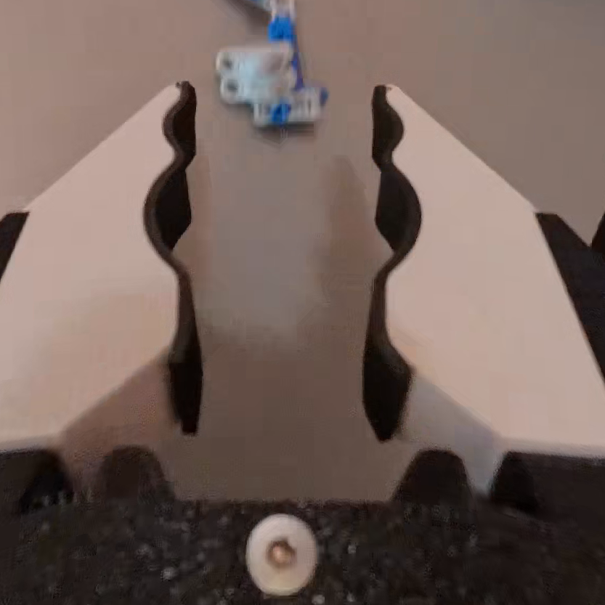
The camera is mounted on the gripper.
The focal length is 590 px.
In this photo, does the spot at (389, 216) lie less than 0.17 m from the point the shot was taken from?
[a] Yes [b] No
[a] Yes
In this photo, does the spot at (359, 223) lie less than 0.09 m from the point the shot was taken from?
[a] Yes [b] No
[b] No
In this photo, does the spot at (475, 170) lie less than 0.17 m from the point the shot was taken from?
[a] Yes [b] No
[a] Yes
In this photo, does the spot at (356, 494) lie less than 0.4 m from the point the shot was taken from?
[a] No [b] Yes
[b] Yes
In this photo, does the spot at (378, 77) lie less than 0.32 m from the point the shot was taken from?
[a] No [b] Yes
[b] Yes
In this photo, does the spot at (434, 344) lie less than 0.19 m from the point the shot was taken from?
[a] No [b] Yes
[b] Yes
